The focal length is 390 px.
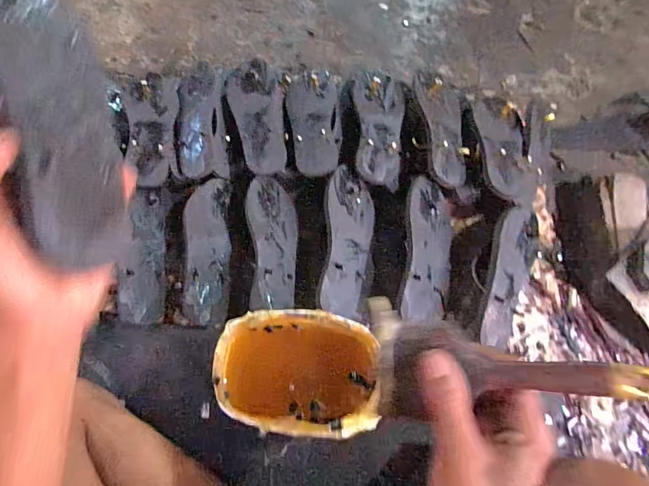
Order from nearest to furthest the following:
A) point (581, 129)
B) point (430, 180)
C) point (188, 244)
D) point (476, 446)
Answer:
point (476, 446) < point (188, 244) < point (430, 180) < point (581, 129)

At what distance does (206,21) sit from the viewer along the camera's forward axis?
0.846m

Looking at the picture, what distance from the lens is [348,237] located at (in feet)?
2.080

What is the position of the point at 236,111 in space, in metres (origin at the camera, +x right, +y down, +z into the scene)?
(-0.160, -0.237, 0.665)

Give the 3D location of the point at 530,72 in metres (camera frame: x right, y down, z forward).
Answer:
(0.434, -0.369, 0.845)

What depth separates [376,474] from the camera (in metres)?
0.518

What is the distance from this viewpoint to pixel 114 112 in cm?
67.4

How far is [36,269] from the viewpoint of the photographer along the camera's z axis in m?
0.222

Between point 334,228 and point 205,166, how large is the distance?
24.5 centimetres

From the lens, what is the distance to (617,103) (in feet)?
2.699

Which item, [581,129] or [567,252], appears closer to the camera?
[567,252]

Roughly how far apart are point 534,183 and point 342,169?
31.9 centimetres

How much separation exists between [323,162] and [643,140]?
610mm

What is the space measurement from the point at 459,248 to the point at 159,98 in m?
0.586

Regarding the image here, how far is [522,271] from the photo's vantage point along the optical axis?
642 mm

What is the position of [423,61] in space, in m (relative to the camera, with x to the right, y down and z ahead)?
(0.213, -0.402, 0.843)

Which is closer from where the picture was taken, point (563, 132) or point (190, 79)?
point (190, 79)

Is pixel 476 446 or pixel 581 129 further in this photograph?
pixel 581 129

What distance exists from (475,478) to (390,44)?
834 mm

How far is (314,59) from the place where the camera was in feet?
2.722

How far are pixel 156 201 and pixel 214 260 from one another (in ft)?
0.484

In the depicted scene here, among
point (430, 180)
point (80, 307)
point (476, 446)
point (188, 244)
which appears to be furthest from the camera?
point (430, 180)

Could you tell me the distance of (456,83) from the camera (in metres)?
0.817
